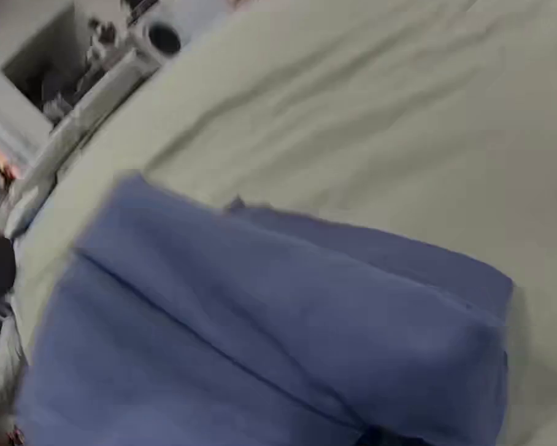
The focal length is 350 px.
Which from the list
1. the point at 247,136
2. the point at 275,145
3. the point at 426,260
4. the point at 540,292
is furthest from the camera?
the point at 247,136

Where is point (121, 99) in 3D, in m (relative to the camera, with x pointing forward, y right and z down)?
(1.856, -0.920, -0.709)

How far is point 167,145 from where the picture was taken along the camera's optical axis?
0.409m

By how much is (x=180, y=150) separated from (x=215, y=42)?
0.579 metres

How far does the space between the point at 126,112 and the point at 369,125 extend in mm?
877

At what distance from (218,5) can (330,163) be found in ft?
10.208

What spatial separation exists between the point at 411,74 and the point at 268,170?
12.0 centimetres

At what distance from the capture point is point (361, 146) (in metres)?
0.196

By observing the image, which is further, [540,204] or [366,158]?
[366,158]

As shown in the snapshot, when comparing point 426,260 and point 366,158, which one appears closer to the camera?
point 426,260

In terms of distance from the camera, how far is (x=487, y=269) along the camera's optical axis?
10.9 centimetres

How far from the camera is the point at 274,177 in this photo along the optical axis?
22.4cm

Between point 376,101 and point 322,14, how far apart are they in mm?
330

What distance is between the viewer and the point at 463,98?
17.7cm

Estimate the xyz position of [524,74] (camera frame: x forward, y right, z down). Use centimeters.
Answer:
(16.5, 13.8, -9.9)

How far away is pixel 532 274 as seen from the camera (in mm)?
97

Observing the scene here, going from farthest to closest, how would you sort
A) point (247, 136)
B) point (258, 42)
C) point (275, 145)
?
1. point (258, 42)
2. point (247, 136)
3. point (275, 145)

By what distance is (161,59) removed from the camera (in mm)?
2855

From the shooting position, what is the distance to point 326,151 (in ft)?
0.694

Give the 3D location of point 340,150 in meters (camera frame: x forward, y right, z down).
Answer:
(0.204, 0.035, -0.043)

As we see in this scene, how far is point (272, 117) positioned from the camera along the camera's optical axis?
0.945 feet

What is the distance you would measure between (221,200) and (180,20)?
2.809 m

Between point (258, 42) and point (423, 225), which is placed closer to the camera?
point (423, 225)
